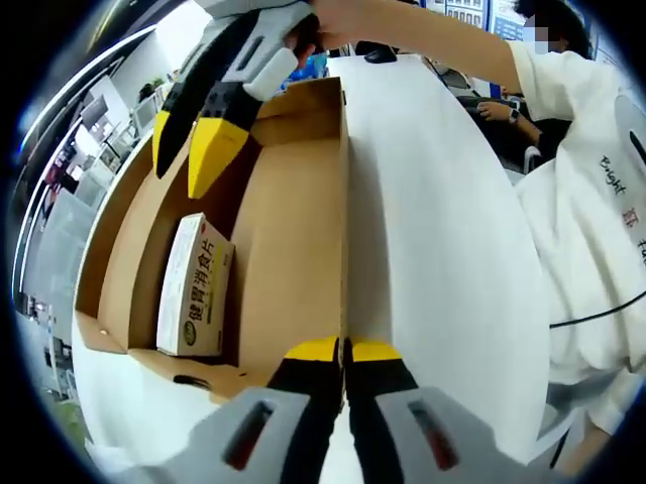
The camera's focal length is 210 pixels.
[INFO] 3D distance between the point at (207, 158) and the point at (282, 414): 0.117 meters.
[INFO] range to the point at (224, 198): 0.216 meters.
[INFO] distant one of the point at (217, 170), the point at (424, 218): The point at (424, 218).
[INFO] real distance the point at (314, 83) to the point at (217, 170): 0.168 meters.
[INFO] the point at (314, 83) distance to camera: 0.186 meters.
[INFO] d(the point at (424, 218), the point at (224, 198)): 0.219 meters.
